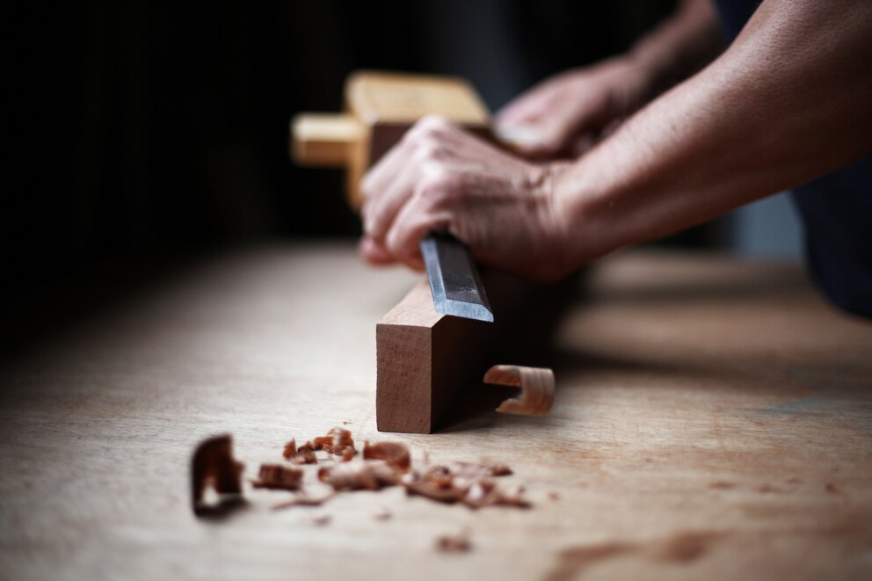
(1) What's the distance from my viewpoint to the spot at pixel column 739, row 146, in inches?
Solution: 22.8in
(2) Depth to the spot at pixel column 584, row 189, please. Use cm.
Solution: 61.5cm
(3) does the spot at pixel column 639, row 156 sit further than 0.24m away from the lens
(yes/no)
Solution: yes
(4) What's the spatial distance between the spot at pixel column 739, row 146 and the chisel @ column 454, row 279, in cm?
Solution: 14.9cm
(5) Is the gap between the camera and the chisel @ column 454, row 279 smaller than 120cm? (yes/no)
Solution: yes
